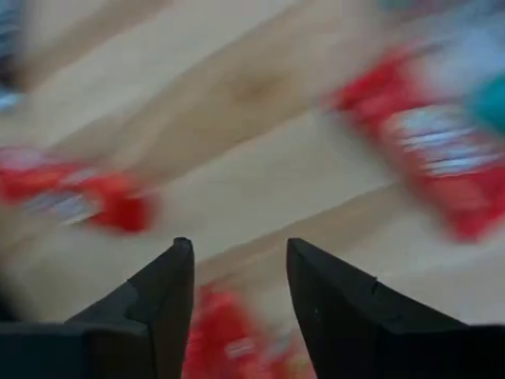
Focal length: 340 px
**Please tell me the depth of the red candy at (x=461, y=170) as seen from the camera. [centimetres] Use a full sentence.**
Relative to the camera, the red candy at (x=461, y=170) sits at a depth of 13.2 cm.

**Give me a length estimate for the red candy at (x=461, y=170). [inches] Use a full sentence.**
The estimate for the length of the red candy at (x=461, y=170) is 3.2 in.

